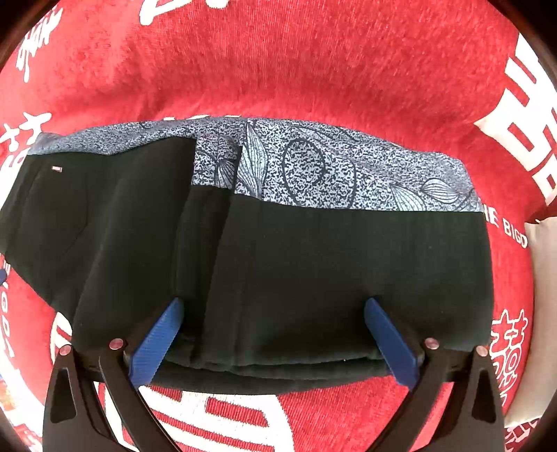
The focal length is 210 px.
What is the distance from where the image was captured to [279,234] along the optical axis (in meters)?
0.12

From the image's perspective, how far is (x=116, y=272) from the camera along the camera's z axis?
11.2 cm

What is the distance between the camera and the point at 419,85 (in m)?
0.12

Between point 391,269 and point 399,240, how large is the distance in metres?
0.02

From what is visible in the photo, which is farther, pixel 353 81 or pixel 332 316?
pixel 353 81

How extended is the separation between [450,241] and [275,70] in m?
0.21

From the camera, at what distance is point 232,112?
0.604 ft

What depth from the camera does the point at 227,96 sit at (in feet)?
0.60

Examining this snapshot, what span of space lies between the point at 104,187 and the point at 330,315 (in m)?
0.20

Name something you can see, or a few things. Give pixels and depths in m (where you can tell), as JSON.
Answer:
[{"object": "pants", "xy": [313, 271], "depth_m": 0.113}, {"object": "blue-grey patterned band", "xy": [331, 167]}]

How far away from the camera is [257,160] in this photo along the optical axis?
12.5cm

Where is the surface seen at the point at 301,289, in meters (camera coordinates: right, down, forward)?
(0.015, 0.028, 0.110)

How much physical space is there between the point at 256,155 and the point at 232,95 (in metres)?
0.12

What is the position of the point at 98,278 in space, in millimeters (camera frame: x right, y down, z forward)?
(-122, 30, 110)

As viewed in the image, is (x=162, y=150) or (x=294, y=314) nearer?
(x=294, y=314)

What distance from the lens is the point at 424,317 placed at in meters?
0.10

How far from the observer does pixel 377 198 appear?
0.13 meters

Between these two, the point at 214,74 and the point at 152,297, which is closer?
the point at 152,297
